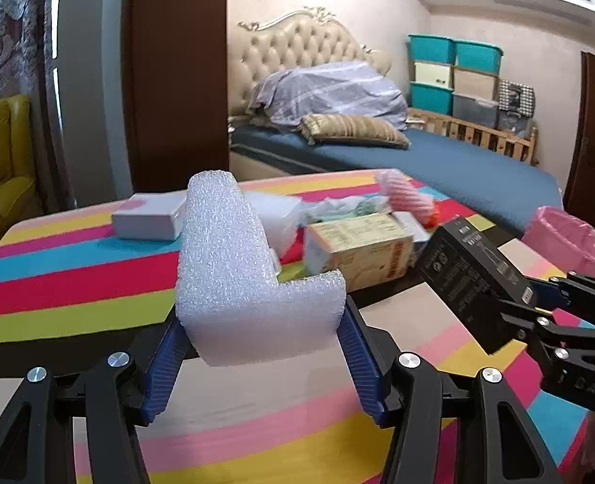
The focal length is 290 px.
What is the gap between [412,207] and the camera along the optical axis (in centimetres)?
39.7

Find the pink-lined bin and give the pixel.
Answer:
(574, 245)

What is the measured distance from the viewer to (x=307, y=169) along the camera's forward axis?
1.44m

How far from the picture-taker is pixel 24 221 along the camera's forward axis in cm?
34.9

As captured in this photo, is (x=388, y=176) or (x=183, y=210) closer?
(x=183, y=210)

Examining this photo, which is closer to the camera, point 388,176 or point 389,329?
point 389,329

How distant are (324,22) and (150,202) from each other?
2.48 meters

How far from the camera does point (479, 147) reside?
193.4 cm

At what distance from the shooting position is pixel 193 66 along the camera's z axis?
0.60m

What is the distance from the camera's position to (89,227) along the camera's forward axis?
350 millimetres

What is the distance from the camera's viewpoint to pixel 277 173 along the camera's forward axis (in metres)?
1.61

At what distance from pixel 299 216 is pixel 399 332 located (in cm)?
16.1

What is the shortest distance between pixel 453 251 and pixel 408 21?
4101 mm

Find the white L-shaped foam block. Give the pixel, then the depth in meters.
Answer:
[236,273], 0.102 meters

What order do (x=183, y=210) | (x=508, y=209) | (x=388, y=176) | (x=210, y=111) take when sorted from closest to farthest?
1. (x=183, y=210)
2. (x=388, y=176)
3. (x=210, y=111)
4. (x=508, y=209)

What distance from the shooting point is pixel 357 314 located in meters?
0.10

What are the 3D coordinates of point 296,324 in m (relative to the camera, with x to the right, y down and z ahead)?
(0.000, 0.030, 0.104)

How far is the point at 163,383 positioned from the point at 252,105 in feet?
6.16

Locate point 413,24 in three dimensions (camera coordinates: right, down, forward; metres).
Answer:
(1.642, -2.825, 2.891)
